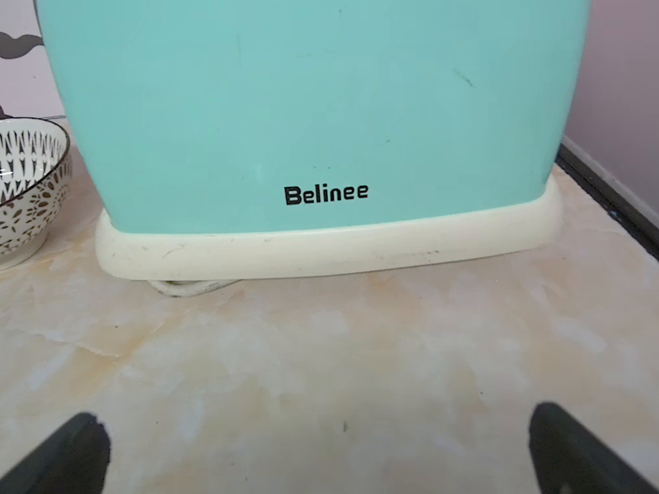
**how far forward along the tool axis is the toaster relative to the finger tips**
Looks like 125 millimeters.

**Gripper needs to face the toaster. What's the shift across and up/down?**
Jog 4 millimeters to the left and 55 millimeters up.

